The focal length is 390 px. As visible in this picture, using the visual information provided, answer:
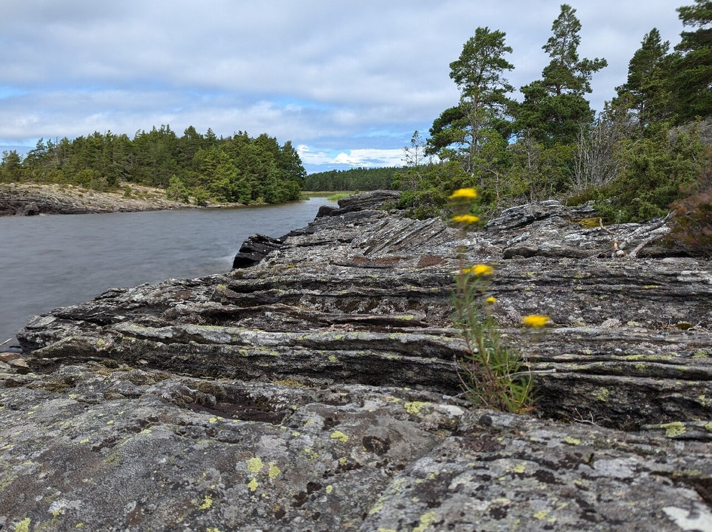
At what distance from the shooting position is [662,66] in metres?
53.3

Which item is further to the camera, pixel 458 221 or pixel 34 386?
pixel 34 386

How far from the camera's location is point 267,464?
3.67 meters

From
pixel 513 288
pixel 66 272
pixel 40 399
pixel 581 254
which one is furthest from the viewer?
pixel 66 272

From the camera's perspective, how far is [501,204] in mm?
27188

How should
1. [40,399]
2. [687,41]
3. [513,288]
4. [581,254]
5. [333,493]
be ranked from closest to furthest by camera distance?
[333,493], [40,399], [513,288], [581,254], [687,41]

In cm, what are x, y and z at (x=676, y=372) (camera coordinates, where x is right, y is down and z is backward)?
(352, 117, -428)

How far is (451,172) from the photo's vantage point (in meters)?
32.8

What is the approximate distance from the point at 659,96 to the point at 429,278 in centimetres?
5426

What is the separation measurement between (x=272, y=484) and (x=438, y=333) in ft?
11.3

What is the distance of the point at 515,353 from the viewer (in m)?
4.44

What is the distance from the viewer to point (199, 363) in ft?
23.1

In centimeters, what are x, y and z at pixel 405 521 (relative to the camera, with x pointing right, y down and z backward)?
(35, 181, -276)

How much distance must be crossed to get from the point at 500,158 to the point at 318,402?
34925 mm

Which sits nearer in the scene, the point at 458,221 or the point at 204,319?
the point at 458,221

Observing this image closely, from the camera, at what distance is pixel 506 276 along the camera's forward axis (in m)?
8.25

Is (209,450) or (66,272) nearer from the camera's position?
(209,450)

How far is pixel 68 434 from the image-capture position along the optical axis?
449 cm

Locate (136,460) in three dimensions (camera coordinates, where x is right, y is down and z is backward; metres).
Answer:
(-2.17, 1.93, -3.86)

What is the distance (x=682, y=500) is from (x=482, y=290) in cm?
211

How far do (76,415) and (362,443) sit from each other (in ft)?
12.8

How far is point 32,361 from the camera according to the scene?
27.8 feet

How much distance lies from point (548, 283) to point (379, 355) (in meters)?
3.98
